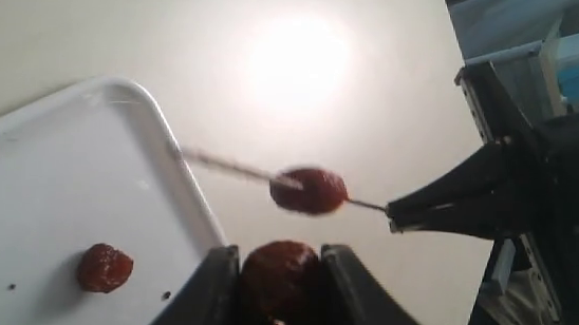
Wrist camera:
Q: 50 millimeters: is the loose date near (106, 268) wider than that? Format: JSON
A: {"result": false}
Q: The loose date near (106, 268) and the dark red date near (278, 312): which of them is farther from the lens? Format: JSON
A: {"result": "loose date"}
Q: What depth would a depth sensor at the camera report for the tray, in millimeters? Format: JSON
A: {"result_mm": 255}
